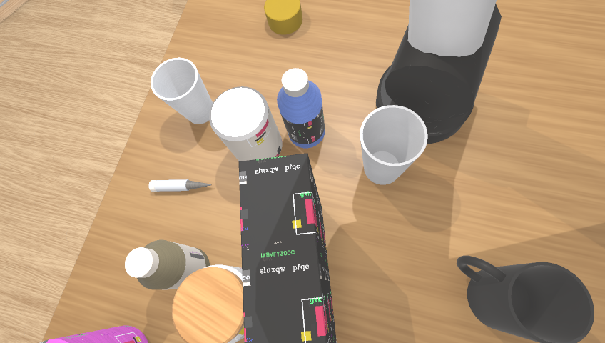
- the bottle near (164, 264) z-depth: 371 millimetres.
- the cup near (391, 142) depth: 464 millimetres.
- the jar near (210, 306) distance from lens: 327 millimetres.
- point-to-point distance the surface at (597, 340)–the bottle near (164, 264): 499 millimetres.
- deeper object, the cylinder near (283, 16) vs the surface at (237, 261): The cylinder near (283, 16).
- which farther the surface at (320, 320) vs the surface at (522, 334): The surface at (522, 334).
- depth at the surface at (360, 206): 475 millimetres.
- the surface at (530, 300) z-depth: 411 millimetres.
